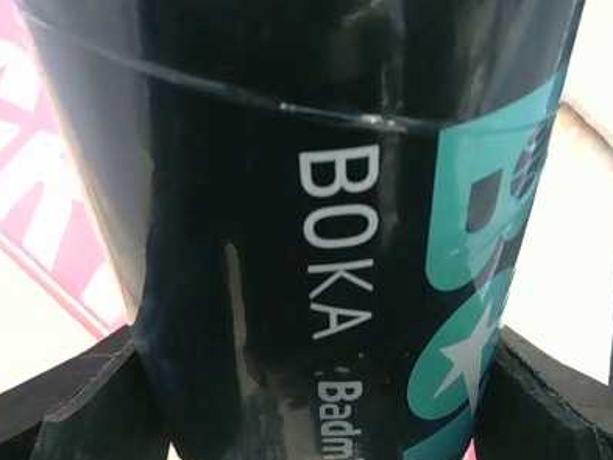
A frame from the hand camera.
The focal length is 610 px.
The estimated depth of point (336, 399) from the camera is 3.4 inches.
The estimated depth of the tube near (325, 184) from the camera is 2.5 inches.
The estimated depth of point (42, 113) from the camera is 17.5 inches.
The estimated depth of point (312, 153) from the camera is 2.4 inches.
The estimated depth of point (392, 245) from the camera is 2.7 inches.
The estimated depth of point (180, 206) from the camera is 2.7 inches.
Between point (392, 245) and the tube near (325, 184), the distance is 0.5 inches.
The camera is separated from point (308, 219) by 2.6 inches.
